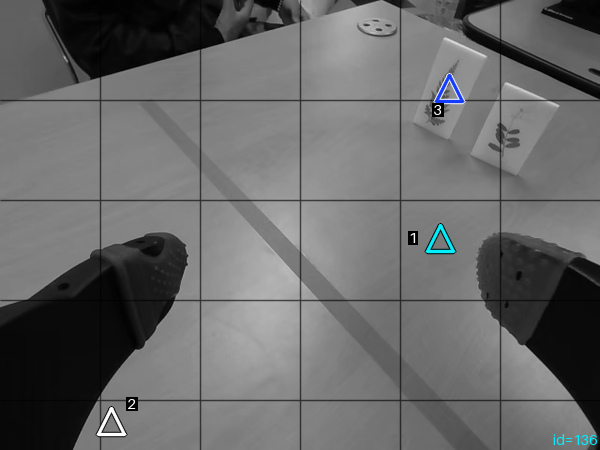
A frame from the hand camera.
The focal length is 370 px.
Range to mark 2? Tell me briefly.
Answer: Maybe 10.3 inches.
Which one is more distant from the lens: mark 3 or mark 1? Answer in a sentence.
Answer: Mark 3 sits farther back.
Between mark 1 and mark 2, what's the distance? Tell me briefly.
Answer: Somewhere around 13.1 inches.
